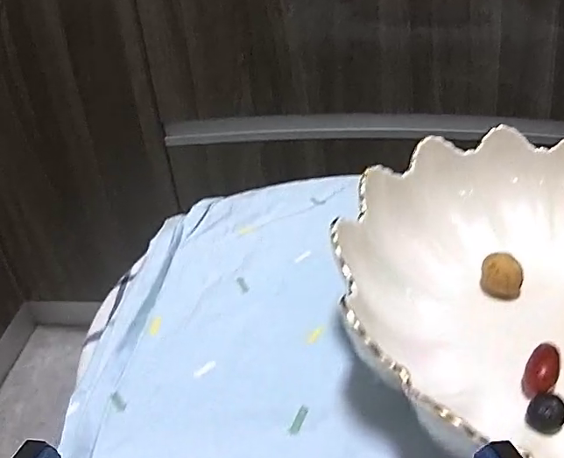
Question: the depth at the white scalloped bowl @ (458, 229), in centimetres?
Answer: Maybe 34.4 cm.

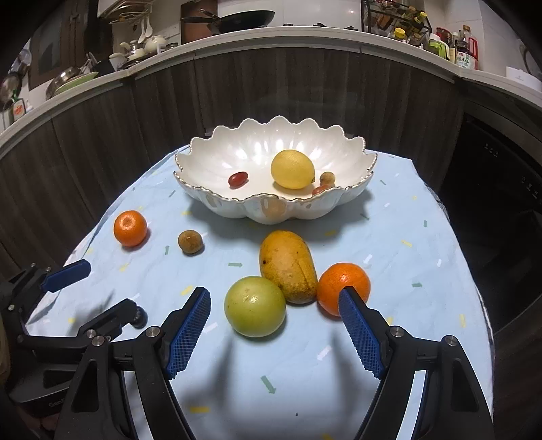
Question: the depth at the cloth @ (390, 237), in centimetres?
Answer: Maybe 22.7 cm.

